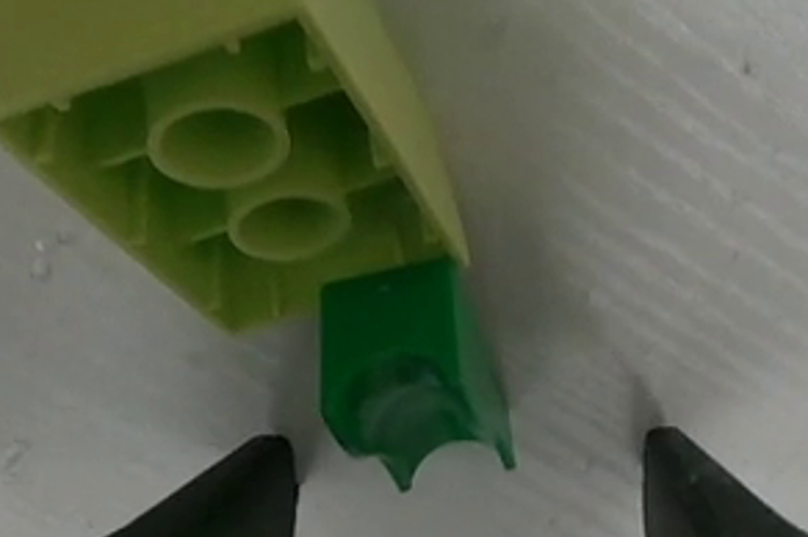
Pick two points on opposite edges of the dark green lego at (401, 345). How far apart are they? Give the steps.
True size ≈ 2.2 cm
Opposite edges: (387, 273), (424, 457)
Size in pixels = √((424 − 387)² + (457 − 273)²) = 188 px
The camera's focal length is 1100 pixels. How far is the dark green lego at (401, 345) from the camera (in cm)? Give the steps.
Depth = focal length × true size ÷ size in pixels = 1100 × 2.2 ÷ 188 = 12.9 cm
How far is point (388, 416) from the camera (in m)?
0.12
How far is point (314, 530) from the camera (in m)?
0.16
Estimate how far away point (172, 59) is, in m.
0.09
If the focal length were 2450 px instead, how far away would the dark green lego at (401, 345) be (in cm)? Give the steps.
Depth = focal length × true size ÷ size in pixels = 2450 × 2.2 ÷ 188 = 28.7 cm
